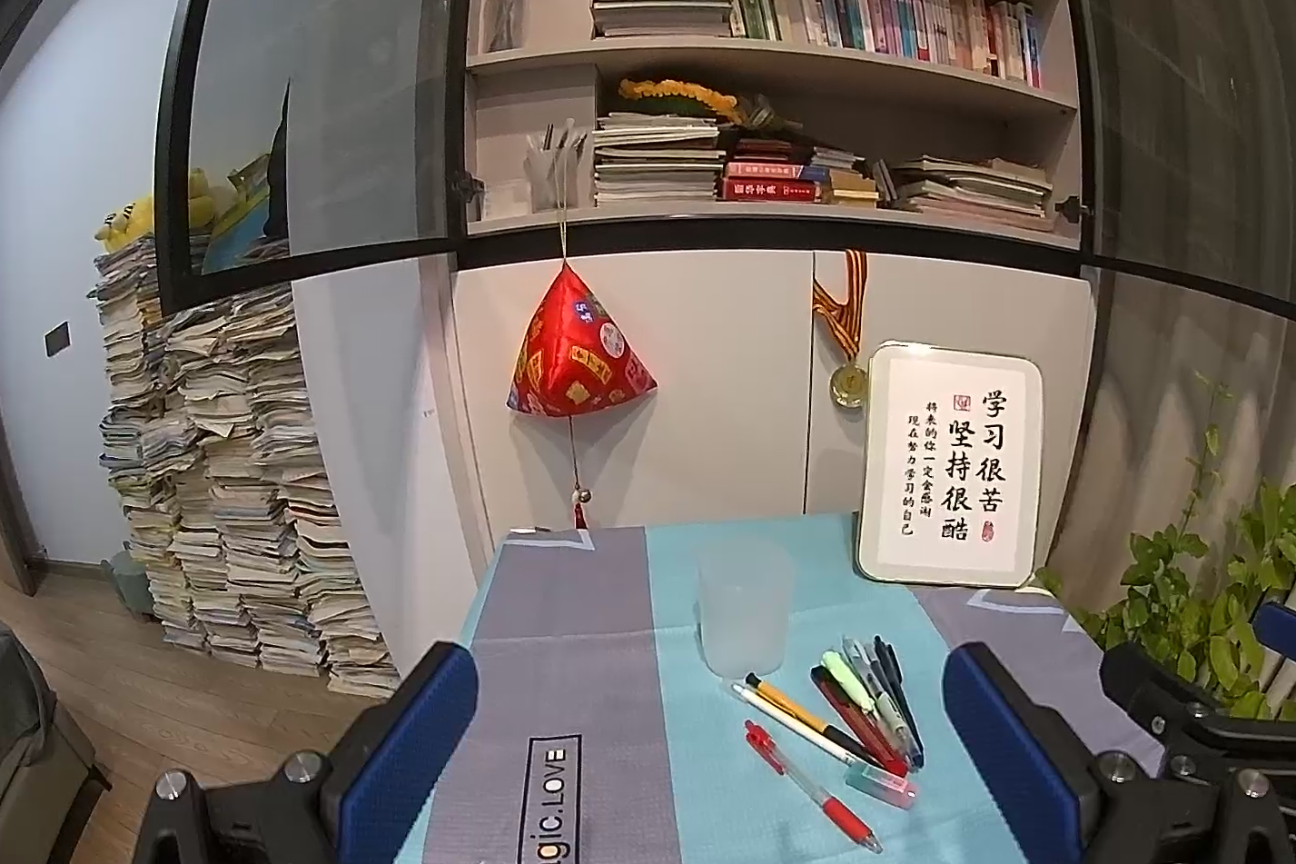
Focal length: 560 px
If the robot collected items in top-down order as shown in the photo, which of the light green pen at [832, 659] or the red pyramid ornament would be collected earlier?
A: the red pyramid ornament B: the light green pen

A: the red pyramid ornament

Counting pixel columns from the left edge, does the red pen at [852, 827] sit in a lower-numbered column than the red pyramid ornament?
A: no B: yes

A: no

If the photo were rotated 90 degrees clockwise, which would be further left: the red pyramid ornament or the red pen at [852, 827]?
A: the red pyramid ornament B: the red pen

B: the red pen

If the photo is rotated 90 degrees clockwise, which ends up farther right: the frosted plastic cup or the red pen at [852, 827]?
A: the frosted plastic cup B: the red pen

A: the frosted plastic cup

